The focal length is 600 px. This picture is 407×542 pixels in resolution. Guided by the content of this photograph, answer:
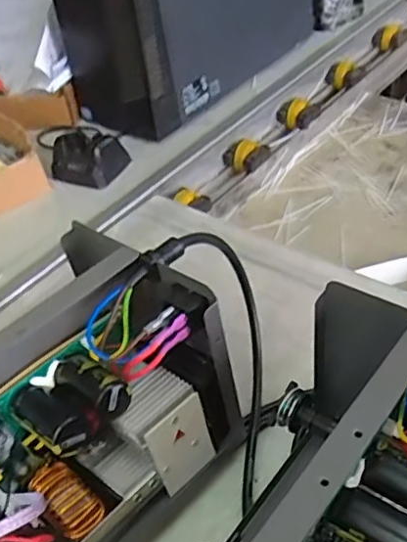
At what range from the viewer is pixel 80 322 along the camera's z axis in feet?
1.40

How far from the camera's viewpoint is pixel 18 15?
3.629 ft

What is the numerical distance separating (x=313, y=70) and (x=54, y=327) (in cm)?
90.3

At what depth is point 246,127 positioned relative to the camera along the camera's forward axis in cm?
101.2

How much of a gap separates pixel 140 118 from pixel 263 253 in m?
0.36

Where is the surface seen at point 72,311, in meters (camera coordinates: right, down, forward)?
(-0.089, 0.031, 0.423)

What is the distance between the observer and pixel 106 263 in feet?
1.45

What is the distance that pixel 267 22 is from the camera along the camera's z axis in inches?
43.24

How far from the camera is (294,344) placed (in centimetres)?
61.3

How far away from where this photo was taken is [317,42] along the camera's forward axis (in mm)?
1138

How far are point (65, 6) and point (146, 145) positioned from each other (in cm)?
20.0

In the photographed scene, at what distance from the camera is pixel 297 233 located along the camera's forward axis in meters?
0.87

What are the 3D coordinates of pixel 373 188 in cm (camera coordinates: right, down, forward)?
(26.2, -11.9, 93.3)

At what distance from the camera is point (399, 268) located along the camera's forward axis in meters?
0.77

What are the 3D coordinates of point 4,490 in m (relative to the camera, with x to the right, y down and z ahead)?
(-0.136, 0.152, 0.399)

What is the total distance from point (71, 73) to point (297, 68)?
0.43 metres

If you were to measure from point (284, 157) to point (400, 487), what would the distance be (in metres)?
0.73

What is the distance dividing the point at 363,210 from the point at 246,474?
0.53 meters
